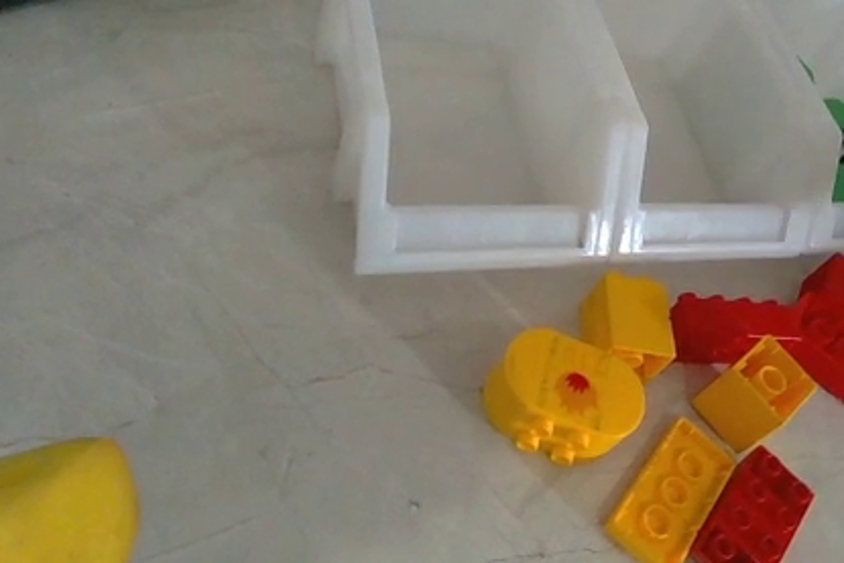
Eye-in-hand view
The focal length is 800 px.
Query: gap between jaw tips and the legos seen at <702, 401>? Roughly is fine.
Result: 0.30 m.
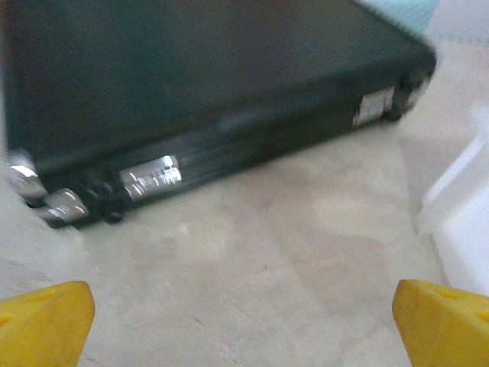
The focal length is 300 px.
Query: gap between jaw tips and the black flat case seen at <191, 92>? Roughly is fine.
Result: 0.12 m.
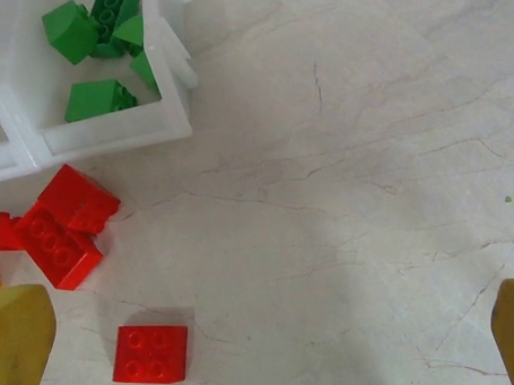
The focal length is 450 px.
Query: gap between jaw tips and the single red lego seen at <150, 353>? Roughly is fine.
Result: 0.21 m.
